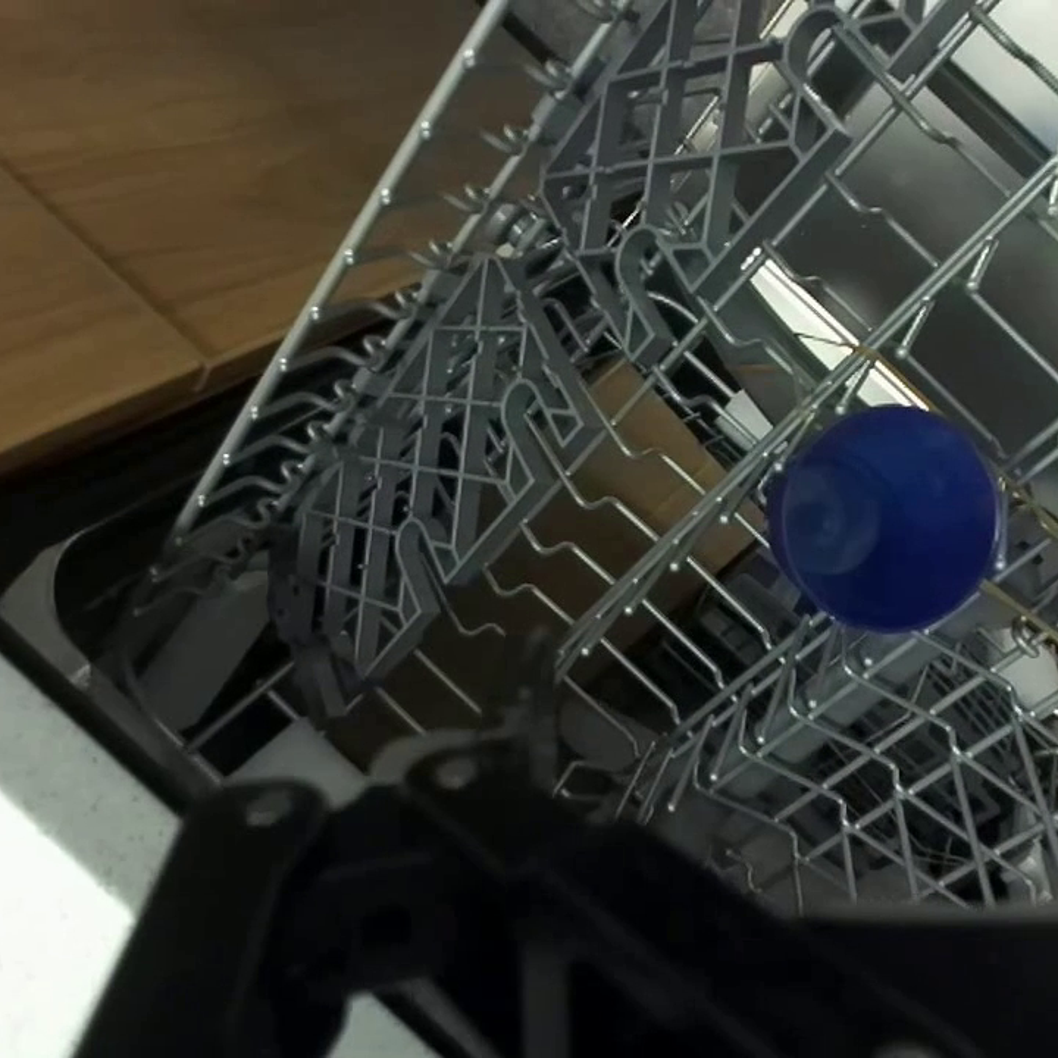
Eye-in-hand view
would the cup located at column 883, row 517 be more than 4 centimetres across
Yes.
